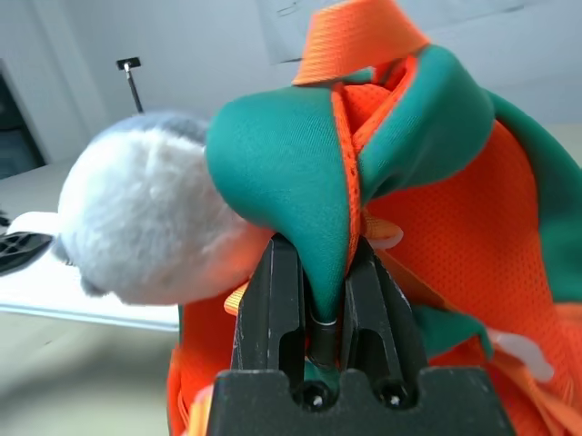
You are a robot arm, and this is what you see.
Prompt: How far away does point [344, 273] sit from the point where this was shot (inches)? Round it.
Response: 4

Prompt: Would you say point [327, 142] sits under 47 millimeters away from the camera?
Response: no

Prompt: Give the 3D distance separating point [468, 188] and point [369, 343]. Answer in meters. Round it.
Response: 0.10

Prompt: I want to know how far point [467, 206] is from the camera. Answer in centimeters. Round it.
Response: 15

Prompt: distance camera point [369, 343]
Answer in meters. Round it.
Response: 0.08

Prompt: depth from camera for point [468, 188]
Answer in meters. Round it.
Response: 0.15

